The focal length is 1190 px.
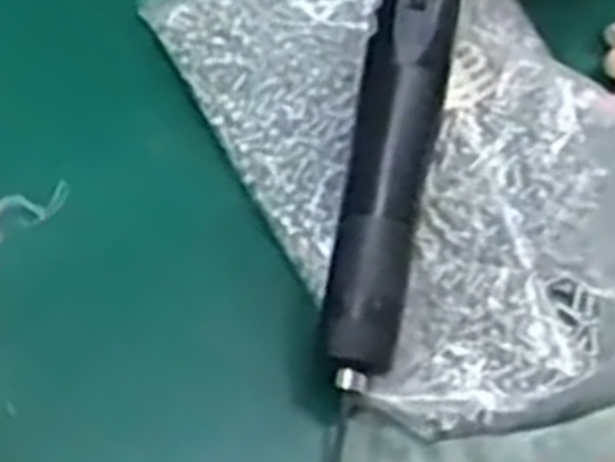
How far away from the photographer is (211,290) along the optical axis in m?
0.549

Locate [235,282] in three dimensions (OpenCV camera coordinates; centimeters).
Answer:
(-3.3, 2.4, 55.3)

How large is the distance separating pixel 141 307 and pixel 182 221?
0.048 meters

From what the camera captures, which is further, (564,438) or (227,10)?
(227,10)

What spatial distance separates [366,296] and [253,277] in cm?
7.1

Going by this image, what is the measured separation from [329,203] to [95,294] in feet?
0.380

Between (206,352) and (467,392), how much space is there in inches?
4.54

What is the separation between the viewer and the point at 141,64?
1.968 ft

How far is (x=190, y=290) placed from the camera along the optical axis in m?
0.547

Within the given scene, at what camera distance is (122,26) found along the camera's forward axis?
61.1 cm

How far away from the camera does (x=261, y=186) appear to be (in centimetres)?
56.5

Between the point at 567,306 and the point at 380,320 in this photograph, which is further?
the point at 567,306

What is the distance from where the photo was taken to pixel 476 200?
561 mm

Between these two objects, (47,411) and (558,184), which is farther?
(558,184)

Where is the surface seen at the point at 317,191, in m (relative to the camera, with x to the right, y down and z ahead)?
(0.004, -0.019, 0.558)

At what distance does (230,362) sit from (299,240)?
0.065m

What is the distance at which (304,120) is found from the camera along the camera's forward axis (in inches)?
22.50

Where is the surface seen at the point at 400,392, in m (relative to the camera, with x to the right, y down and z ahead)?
(0.040, 0.070, 0.523)

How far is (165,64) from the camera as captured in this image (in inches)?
23.70

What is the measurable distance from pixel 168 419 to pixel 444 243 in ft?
0.486

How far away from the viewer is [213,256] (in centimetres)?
55.6
